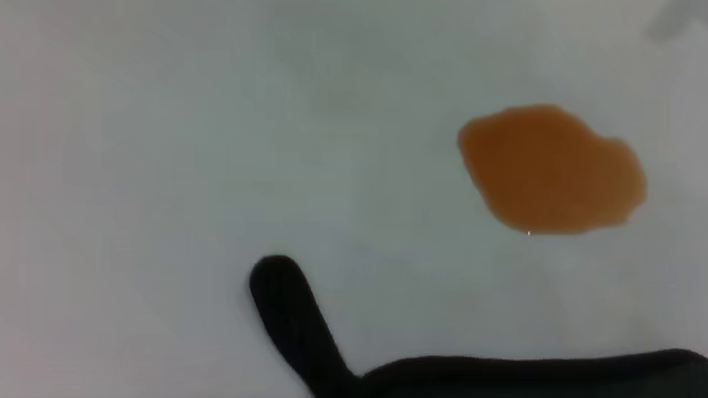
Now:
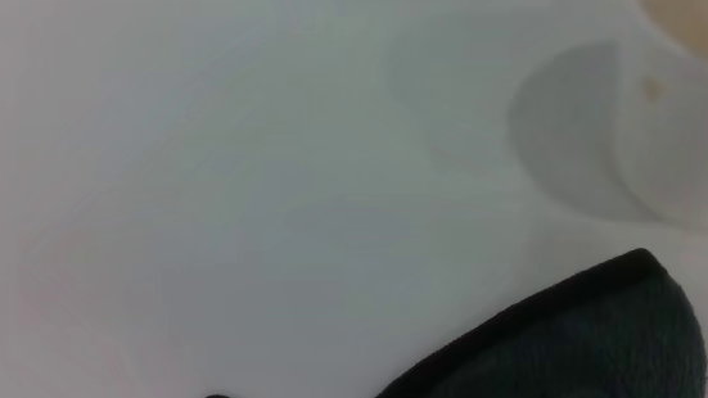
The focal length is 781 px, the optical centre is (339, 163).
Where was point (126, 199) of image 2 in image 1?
out of view
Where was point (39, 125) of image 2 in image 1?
out of view
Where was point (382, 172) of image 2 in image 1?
out of view
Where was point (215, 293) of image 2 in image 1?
out of view
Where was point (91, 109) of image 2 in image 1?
out of view
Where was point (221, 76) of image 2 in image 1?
out of view
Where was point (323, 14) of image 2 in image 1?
out of view
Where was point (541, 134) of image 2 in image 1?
out of view
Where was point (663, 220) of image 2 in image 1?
out of view
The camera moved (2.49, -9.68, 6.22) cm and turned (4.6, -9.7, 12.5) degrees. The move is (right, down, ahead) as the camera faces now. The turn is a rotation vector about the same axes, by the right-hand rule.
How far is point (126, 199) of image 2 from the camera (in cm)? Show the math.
In image 1: out of view, so can't triangulate
Depth: about 27.1 cm
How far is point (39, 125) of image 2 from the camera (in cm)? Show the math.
In image 1: out of view, so can't triangulate
Depth: about 29.4 cm
